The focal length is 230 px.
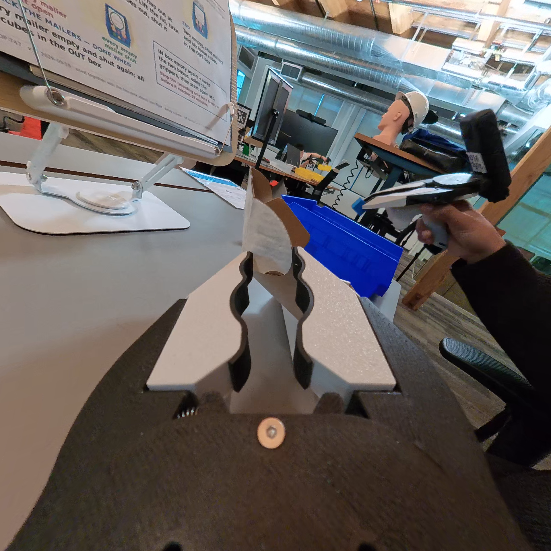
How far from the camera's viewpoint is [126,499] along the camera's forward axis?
41 millimetres

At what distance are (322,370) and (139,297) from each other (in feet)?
0.76

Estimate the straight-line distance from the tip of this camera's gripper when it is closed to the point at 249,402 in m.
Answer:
0.13

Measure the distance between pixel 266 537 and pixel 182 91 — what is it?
1.309 feet

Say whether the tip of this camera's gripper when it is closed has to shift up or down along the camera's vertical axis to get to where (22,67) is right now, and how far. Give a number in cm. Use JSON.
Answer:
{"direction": "up", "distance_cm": 14.8}

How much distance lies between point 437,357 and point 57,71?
256.2cm

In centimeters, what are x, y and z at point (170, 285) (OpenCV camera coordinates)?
(-12.4, 1.2, 27.3)

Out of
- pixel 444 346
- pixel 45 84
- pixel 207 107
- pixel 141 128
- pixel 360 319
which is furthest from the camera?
pixel 444 346

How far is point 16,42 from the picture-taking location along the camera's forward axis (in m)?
0.17

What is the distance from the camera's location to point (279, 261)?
139 mm

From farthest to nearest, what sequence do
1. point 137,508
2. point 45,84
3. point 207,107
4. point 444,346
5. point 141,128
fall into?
1. point 444,346
2. point 207,107
3. point 141,128
4. point 45,84
5. point 137,508

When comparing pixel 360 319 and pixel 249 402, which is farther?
pixel 249 402

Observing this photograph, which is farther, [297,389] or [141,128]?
[141,128]

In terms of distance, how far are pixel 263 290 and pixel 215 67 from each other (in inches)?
13.13

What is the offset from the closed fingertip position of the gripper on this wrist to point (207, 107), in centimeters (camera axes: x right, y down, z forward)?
(-9.9, -22.8, 18.2)

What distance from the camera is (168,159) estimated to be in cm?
37.2

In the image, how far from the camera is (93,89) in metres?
0.22

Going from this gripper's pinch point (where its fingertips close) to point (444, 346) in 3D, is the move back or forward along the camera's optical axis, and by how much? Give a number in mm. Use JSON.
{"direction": "forward", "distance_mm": 242}

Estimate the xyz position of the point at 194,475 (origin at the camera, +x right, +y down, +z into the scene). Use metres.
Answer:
(-0.015, 0.038, 0.044)

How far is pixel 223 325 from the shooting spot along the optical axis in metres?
0.08

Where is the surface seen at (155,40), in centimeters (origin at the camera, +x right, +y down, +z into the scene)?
(-13.5, -26.5, 26.0)

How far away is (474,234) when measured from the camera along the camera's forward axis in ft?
1.11

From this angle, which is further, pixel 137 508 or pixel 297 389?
pixel 297 389

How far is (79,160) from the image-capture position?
1.551ft

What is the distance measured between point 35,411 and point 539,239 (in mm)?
6836

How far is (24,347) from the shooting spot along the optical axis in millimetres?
159

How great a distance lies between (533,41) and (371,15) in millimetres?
2622
